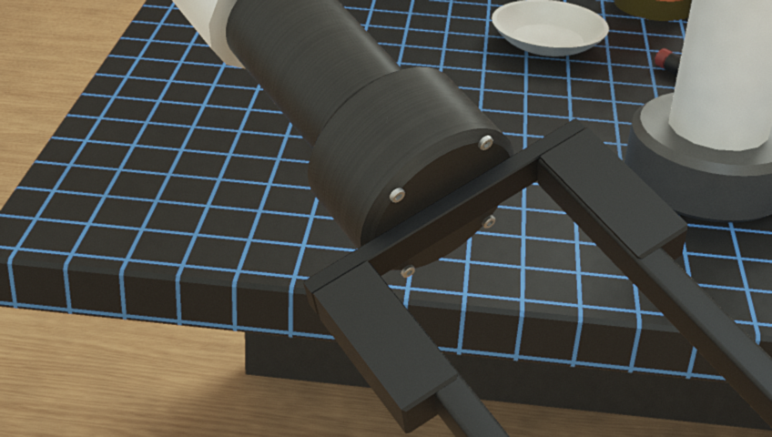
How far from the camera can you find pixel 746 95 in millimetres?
623

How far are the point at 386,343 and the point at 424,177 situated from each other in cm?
5.5

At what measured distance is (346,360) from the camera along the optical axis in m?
1.480

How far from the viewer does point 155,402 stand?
1457 millimetres

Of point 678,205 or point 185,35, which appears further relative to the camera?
point 185,35

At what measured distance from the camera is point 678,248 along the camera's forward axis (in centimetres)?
39.0

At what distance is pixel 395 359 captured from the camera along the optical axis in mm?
366

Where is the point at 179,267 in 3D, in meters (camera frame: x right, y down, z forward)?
(-0.099, 0.023, 0.588)

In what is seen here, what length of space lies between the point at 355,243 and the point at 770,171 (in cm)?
30.9

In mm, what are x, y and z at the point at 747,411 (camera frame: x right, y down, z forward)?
(429, 229, 1458)

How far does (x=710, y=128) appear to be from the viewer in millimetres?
637

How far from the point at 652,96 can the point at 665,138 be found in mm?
127

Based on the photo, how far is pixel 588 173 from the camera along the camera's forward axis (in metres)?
0.399

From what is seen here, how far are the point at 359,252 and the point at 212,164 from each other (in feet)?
0.968

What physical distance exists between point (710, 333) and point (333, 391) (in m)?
1.152

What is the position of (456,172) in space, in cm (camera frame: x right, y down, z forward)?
(2.3, -1.5, 39.6)

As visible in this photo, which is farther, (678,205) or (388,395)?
(678,205)

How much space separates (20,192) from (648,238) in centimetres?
37.2

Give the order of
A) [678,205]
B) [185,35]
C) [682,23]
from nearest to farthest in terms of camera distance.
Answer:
[678,205] → [185,35] → [682,23]

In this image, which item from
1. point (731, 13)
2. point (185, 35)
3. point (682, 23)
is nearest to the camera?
point (731, 13)

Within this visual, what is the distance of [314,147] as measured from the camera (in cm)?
40.5

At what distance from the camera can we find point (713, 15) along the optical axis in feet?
2.001

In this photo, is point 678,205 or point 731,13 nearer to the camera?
point 731,13
